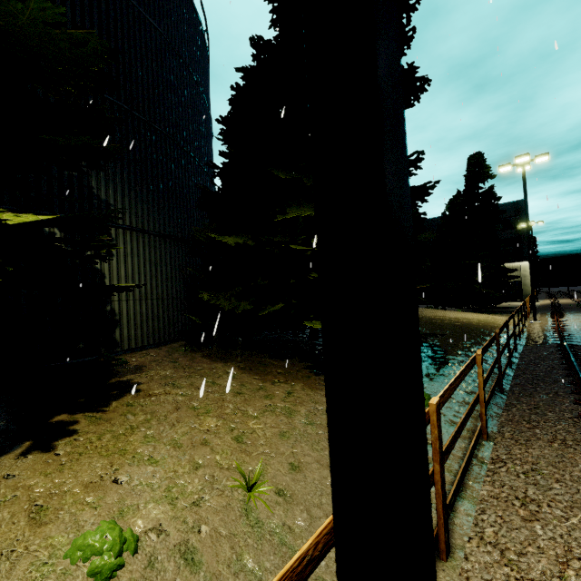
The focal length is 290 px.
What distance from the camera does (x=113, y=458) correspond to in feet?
10.8

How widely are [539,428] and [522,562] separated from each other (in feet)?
10.0

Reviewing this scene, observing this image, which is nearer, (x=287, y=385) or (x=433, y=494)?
(x=433, y=494)

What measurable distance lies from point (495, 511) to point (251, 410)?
330 centimetres

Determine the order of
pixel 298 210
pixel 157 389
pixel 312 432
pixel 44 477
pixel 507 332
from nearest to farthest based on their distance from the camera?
pixel 44 477 → pixel 312 432 → pixel 157 389 → pixel 298 210 → pixel 507 332

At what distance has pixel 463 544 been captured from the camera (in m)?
2.82

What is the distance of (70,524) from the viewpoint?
2.40 meters

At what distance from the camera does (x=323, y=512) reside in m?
3.16

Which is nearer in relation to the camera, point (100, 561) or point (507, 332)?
point (100, 561)

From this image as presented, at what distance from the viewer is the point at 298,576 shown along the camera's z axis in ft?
4.04

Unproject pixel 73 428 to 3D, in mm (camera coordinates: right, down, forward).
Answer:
(-2817, 1782, 3764)

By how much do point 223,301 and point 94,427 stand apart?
3987 mm

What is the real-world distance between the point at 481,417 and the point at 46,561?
5427 mm

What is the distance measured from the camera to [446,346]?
30.2ft

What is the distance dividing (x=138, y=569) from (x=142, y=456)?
1312 millimetres

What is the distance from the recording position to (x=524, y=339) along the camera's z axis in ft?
42.1

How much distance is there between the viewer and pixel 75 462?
10.3ft

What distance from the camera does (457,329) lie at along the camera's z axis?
12672 mm

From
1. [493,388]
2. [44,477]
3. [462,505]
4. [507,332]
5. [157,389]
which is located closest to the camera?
[44,477]

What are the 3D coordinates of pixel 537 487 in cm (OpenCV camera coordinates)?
(287, 228, 337)

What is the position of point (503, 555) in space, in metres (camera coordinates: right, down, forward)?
(1.90, 2.36, 2.59)

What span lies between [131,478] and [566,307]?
3498cm

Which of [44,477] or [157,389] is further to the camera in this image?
[157,389]
